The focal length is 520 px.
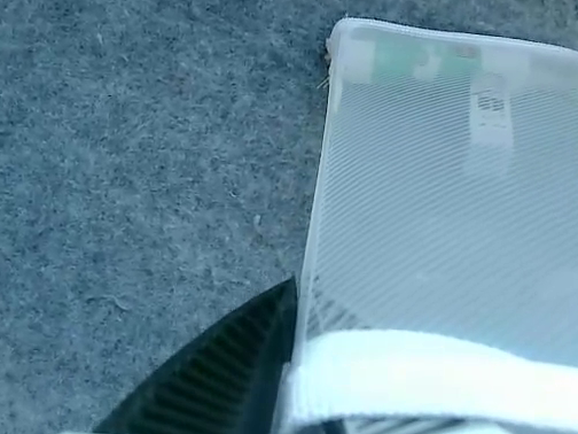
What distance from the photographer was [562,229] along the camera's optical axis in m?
0.230

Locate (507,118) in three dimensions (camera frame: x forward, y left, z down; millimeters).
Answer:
(249, -107, -48)

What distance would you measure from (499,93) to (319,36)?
0.313 ft

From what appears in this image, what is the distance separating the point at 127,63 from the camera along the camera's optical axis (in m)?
0.267

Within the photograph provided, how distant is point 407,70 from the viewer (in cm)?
26.1

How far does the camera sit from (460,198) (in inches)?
9.20

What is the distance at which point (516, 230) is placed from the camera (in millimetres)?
229

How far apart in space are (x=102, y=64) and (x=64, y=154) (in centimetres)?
4.9

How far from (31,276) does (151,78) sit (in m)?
0.117

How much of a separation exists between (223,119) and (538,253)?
164 millimetres

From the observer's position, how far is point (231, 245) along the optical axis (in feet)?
0.882

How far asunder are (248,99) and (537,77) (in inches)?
5.85

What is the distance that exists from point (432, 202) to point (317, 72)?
0.295ft

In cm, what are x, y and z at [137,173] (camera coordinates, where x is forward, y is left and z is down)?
(26.9, 7.7, -2.2)

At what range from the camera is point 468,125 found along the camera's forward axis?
24.7 cm

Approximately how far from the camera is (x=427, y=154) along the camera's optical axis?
9.55 inches

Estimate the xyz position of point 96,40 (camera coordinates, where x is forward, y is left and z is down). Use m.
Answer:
(0.266, 0.096, -0.088)

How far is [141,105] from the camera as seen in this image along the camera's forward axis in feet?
0.879
